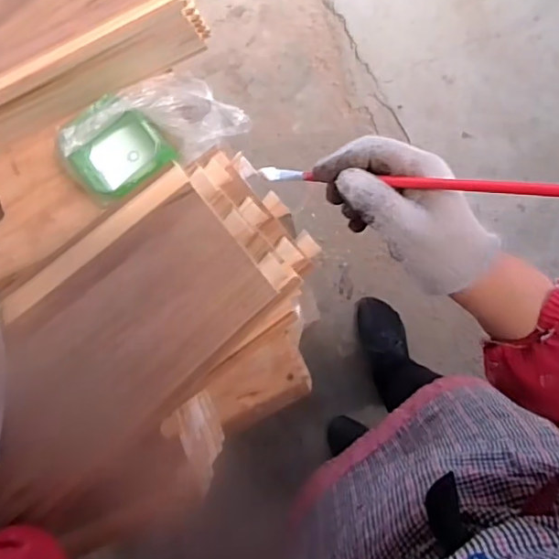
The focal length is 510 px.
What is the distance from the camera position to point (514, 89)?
1257 millimetres

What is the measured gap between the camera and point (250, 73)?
1.313 metres

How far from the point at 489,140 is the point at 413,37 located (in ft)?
1.128

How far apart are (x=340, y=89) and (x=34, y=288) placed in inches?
43.12

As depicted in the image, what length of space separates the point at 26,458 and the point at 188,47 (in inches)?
15.95

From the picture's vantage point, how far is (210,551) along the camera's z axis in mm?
1363

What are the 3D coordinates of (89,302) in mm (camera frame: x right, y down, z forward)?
(-119, 8, 352)

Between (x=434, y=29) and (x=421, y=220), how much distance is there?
1176mm

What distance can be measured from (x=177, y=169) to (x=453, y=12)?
1223 mm

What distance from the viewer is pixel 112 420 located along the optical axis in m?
0.363

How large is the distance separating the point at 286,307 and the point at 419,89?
1.083 meters

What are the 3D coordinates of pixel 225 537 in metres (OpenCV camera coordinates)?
(-0.109, 0.553, 1.359)

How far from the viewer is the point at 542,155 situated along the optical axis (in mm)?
1271

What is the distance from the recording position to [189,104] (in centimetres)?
51.6

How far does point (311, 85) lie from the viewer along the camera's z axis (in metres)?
1.291

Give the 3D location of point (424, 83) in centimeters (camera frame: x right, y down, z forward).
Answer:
(39.3, -52.8, 126.3)

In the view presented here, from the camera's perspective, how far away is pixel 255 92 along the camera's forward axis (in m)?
1.312

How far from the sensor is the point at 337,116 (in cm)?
126.0
